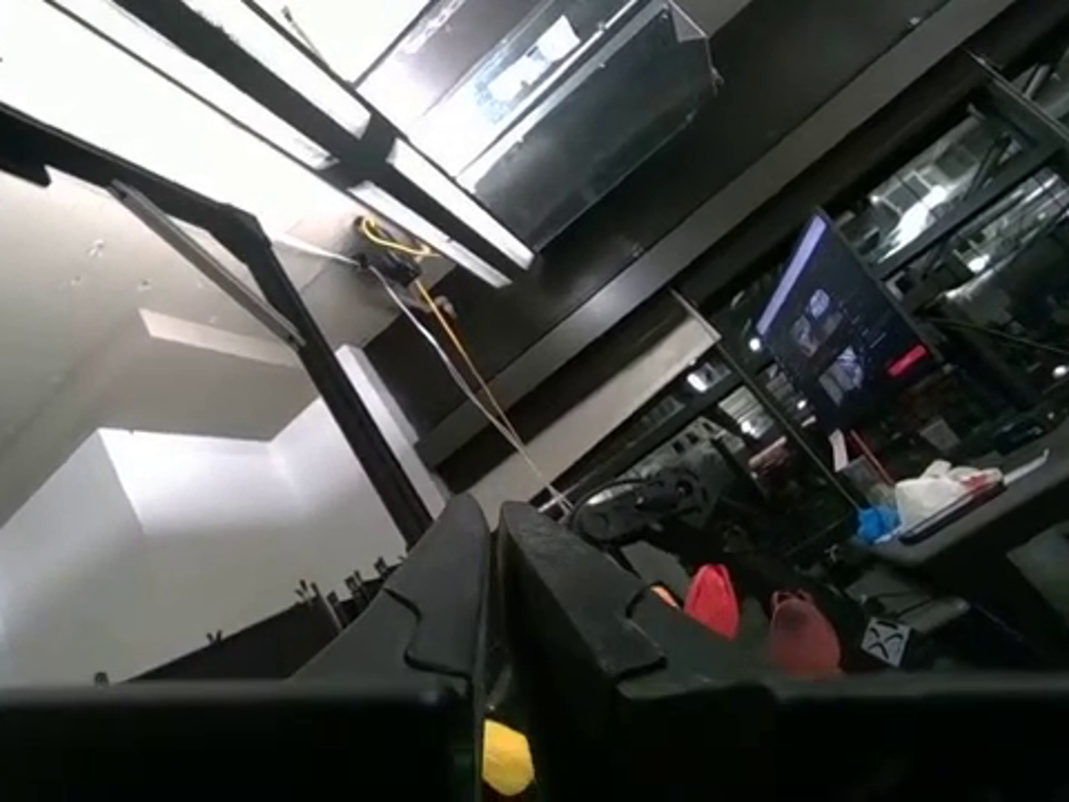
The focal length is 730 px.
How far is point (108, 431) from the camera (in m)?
3.463
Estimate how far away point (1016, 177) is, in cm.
307.3
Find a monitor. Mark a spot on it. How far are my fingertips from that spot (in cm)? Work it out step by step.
Where the fingertips would meet: at (504, 526), depth ≈ 10.9 cm
Monitor: at (851, 353), depth ≈ 129.6 cm
Forward = object depth - fingertip depth = 129.6 - 10.9 = 118.7 cm
Right of the fingertips ≈ 74.2 cm
Down from the fingertips ≈ -10.8 cm
Distance = √(forward² + right² + down²) = √(118.7² + 74.2² + (-10.8)²) = 140.4 cm
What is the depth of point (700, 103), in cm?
326.8
